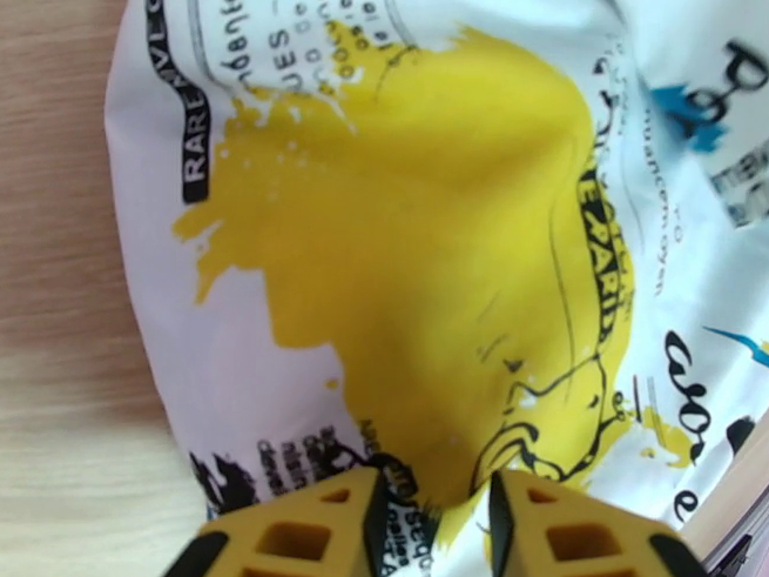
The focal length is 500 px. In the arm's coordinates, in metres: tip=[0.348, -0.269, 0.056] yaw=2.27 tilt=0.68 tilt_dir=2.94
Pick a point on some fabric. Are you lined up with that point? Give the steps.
Fabric: pixel (481, 159)
Going straight down, the gripper lands at: (432, 478)
Offset right in the picture ≈ 0.016 m
Offset up in the picture ≈ 0.065 m
Picture right, in the arm's axes = (cos(yaw), sin(yaw)) = (cos(2.27), sin(2.27)) = (-0.644, 0.765)
Picture up, in the arm's axes = (-sin(yaw), cos(yaw)) = (-0.765, -0.644)
Move = offset right × picture right + offset up × picture up = 0.016 × (-0.644, 0.765) + 0.065 × (-0.765, -0.644) = (-0.060, -0.030) m
Target = tip + move = (0.348, -0.269) + (-0.060, -0.030) = (0.288, -0.299) m
Distance to move = √((-0.060)² + (-0.030)²) = 0.067 m
Lined up (within 0.02 m)? 0.067 ≥ 0.02, so no
